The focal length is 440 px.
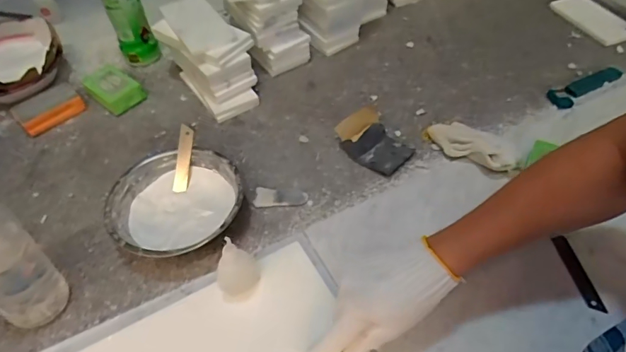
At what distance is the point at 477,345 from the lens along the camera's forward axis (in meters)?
0.455

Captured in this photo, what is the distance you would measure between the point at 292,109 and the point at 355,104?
10.6 cm

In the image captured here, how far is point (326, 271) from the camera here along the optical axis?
1.677 ft

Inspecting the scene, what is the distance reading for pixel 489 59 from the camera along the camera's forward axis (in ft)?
2.617

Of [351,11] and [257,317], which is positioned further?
[351,11]

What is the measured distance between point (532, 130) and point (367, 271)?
15.75 inches

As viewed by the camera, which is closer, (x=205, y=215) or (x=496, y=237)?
(x=496, y=237)

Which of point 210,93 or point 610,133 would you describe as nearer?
point 610,133

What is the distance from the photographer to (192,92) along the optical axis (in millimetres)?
773

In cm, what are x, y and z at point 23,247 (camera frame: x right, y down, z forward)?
(-29.3, 7.2, 45.0)

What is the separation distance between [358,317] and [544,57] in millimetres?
640

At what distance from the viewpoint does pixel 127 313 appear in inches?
19.54

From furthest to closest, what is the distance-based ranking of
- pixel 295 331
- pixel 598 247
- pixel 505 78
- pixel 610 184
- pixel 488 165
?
pixel 505 78
pixel 488 165
pixel 598 247
pixel 295 331
pixel 610 184

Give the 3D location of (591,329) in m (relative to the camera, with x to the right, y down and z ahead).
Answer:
(0.290, 0.159, 0.463)

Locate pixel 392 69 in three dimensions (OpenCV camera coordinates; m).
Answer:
(0.141, -0.190, 0.793)

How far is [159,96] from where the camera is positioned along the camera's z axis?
778 millimetres

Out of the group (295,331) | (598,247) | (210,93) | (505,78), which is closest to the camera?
(295,331)

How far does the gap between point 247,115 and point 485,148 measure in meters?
0.366

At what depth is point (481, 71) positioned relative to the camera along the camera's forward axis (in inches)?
30.53

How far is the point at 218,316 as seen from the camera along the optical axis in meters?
0.478

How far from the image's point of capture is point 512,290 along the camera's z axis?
49.9 cm

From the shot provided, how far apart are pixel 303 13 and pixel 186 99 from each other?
27.3cm

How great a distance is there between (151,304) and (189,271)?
5.6 centimetres
